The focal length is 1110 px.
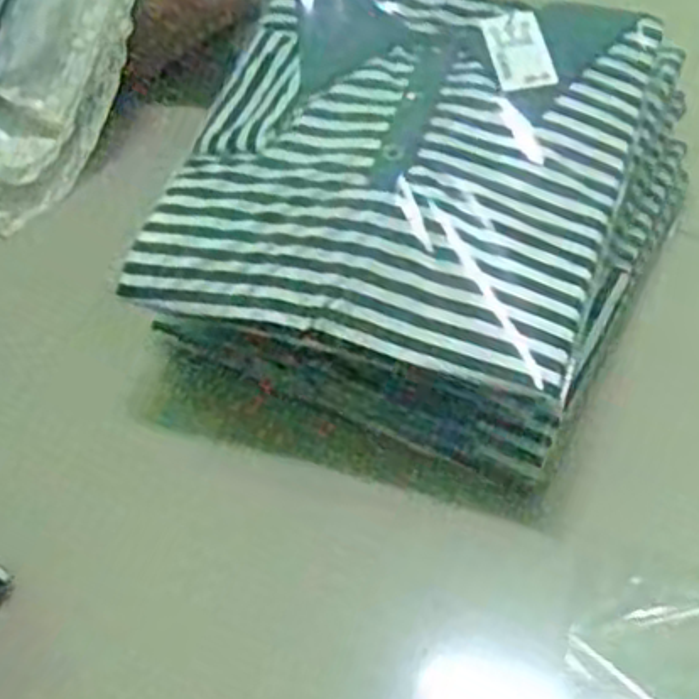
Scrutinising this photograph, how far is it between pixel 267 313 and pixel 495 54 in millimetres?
215

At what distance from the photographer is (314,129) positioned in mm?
681

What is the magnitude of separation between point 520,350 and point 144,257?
0.747ft

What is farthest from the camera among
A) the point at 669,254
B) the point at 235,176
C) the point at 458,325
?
the point at 669,254

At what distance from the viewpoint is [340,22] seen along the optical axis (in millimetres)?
717

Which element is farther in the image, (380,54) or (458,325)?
(380,54)

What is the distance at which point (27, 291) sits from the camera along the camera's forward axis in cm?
85.4

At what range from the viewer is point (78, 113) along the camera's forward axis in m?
0.856

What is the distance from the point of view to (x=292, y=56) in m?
0.718

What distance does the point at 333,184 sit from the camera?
657 mm

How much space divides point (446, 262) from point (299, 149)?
0.122 m

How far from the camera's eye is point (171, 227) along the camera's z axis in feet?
2.204

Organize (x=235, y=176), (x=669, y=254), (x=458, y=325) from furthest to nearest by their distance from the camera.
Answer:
(x=669, y=254) → (x=235, y=176) → (x=458, y=325)

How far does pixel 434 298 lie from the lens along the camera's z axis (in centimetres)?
61.5

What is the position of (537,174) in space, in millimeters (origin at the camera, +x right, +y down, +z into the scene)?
(110, -103, 640)

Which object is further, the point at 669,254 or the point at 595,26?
the point at 669,254

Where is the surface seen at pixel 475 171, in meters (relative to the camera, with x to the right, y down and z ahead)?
(0.074, -0.105, 0.644)

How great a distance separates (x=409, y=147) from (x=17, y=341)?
1.158 feet

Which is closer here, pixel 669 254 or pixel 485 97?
pixel 485 97

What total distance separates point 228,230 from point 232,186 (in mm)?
33

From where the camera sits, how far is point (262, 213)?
65.8 centimetres

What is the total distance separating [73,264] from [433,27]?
338mm

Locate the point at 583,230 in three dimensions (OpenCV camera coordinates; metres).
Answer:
(0.134, -0.068, 0.625)
